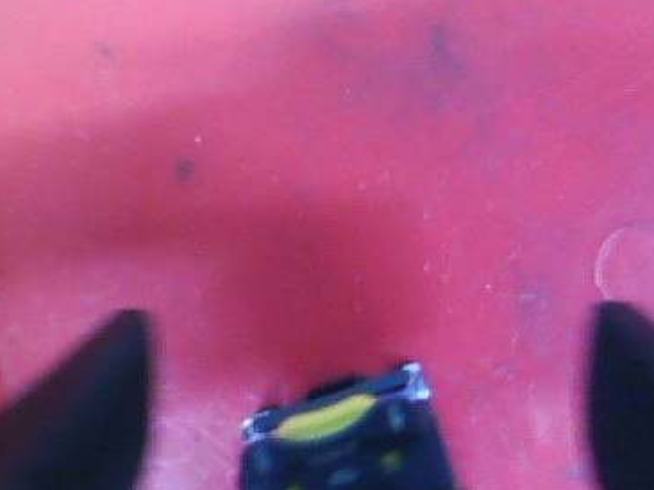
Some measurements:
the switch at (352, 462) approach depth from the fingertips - 1.9 cm
